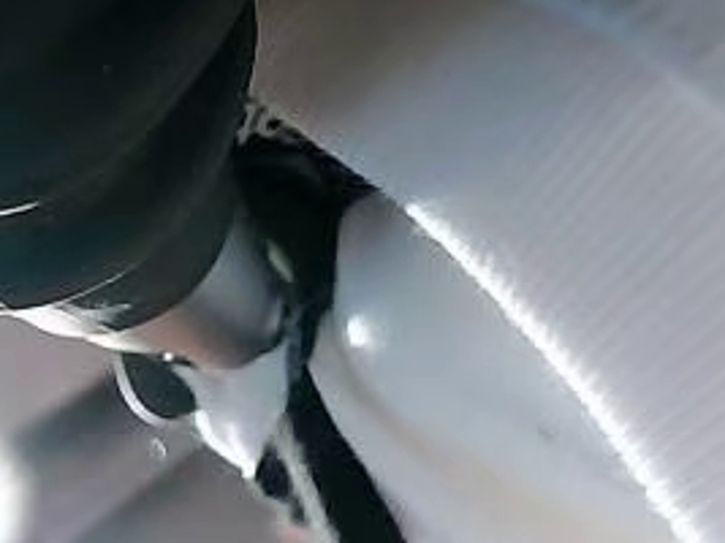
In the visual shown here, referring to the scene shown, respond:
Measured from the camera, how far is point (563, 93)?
67 mm

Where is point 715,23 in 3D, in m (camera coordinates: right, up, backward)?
(0.024, 0.017, -0.064)

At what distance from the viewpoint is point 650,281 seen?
0.062 metres

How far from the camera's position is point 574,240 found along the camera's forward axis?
65 mm

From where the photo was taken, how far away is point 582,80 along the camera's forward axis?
6.7 centimetres

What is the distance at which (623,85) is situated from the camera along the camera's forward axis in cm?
6.5

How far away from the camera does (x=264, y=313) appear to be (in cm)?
11.4

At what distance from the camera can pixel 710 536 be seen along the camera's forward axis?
5.8cm

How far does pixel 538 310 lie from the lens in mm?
66

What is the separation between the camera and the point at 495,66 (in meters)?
0.071
